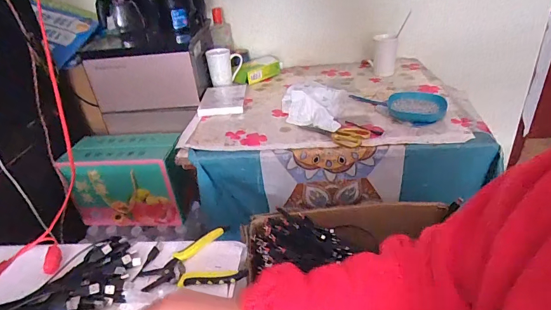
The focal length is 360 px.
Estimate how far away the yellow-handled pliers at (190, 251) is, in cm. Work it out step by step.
Opposite edges: (137, 276), (223, 227)
Actual size across the line of sight ≈ 15.4 cm
Apparent size = sqrt((223 - 137)^2 + (276 - 227)^2) = 99 px
Distance = focal length * actual size / apparent size = 360 * 15.4 / 99 = 56.0 cm
